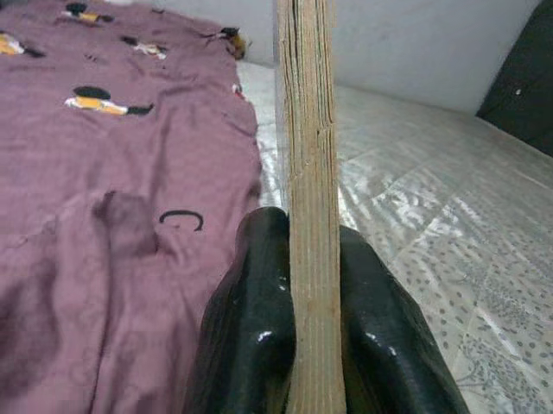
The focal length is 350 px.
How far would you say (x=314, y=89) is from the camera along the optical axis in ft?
0.235

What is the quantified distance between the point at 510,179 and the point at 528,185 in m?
0.045

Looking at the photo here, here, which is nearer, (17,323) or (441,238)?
(17,323)

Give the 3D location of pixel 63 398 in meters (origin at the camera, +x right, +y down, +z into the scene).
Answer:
(-0.095, 0.085, 0.156)

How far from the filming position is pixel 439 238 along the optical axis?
0.510m

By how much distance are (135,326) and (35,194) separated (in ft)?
0.744

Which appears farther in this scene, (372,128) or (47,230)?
(372,128)

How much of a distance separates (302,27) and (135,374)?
17.5 cm

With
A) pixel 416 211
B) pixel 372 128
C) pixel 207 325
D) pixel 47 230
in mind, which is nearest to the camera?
pixel 207 325

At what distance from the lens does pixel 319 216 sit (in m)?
0.065

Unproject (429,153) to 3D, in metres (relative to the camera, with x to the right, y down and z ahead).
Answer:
(0.368, -0.127, 0.874)

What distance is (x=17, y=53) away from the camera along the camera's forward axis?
67.8cm

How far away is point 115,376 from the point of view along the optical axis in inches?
6.68

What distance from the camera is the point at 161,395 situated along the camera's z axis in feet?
0.592

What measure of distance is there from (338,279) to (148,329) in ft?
0.521

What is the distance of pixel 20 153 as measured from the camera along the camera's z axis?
39.2 cm

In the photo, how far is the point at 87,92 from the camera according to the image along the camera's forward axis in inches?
23.77

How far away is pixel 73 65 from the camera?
69.4cm

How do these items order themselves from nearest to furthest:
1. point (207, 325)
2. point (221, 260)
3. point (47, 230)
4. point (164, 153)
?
point (207, 325)
point (47, 230)
point (221, 260)
point (164, 153)

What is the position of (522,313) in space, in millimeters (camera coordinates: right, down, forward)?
(276, 124, 403)

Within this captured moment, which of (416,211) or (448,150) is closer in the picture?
(416,211)
